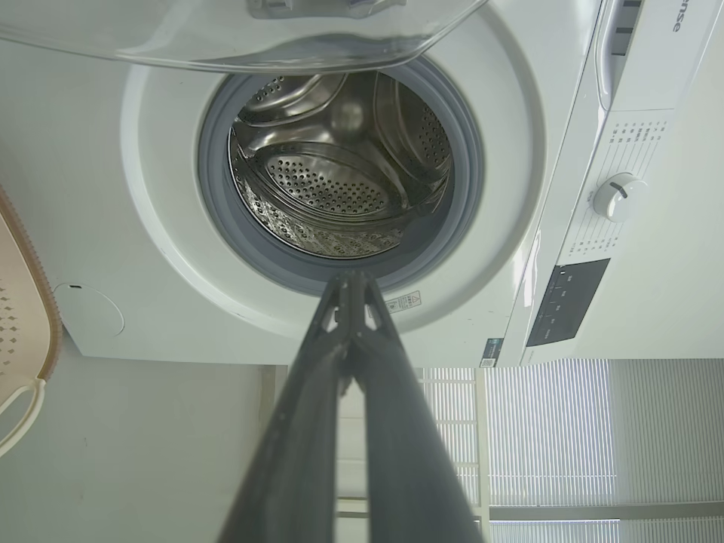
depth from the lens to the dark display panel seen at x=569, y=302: 546 mm
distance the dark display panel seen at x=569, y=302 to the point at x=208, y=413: 1120 mm
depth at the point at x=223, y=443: 1326 mm
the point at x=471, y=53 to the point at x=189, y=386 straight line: 1089 mm
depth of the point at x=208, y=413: 1205 mm
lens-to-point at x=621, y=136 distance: 406 mm
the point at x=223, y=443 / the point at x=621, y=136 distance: 1434 mm
